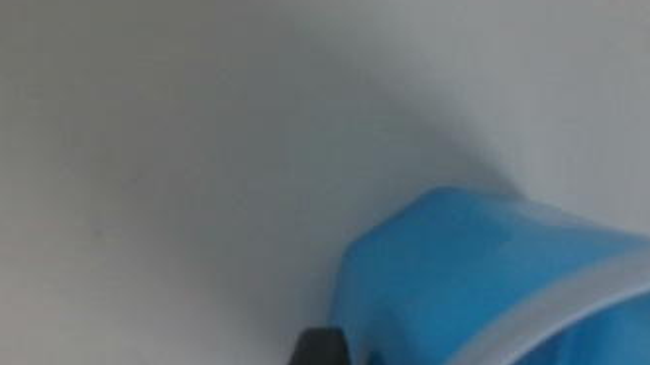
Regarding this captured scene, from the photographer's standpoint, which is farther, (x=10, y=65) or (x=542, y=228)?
(x=542, y=228)

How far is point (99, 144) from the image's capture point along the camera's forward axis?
0.144 m

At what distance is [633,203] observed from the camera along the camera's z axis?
16.4 centimetres

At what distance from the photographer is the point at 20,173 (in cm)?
14.3

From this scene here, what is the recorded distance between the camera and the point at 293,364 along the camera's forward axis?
107mm

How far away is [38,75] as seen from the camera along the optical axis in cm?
14.1

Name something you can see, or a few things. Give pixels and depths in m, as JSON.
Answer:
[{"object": "blue wall", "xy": [444, 273], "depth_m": 0.154}]

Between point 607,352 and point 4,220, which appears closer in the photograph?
point 4,220

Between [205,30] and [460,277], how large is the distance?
0.060 m

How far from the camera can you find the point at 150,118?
0.145m

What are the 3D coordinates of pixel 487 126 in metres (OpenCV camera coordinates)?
(0.029, -0.010, 0.155)

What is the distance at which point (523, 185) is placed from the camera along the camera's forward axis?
0.159 m

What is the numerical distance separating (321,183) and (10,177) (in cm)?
5.0

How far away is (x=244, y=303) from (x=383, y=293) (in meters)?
0.024

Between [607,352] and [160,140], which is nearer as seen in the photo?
[160,140]

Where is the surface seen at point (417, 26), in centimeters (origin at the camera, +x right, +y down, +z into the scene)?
(1.6, -2.7, 15.0)

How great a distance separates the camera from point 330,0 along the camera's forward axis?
14.7 cm

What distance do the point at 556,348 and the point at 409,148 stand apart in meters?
0.048
